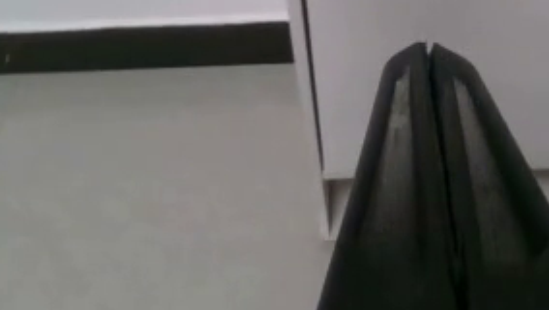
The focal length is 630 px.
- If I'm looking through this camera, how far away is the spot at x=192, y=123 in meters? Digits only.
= 0.666
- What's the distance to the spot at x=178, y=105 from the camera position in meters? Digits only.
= 0.677
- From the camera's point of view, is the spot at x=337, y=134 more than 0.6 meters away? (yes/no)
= no
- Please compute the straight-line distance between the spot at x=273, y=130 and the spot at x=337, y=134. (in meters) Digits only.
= 0.225
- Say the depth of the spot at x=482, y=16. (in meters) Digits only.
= 0.335
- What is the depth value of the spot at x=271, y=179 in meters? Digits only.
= 0.626
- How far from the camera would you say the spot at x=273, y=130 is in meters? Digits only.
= 0.651
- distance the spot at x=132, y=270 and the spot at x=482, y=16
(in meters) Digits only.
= 0.397
